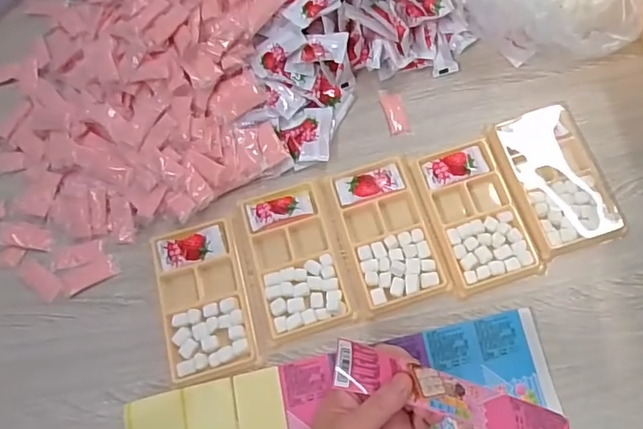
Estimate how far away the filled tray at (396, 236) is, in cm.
45.5
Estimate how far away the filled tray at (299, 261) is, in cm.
44.9
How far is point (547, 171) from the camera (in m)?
0.456
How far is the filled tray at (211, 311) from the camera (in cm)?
44.1
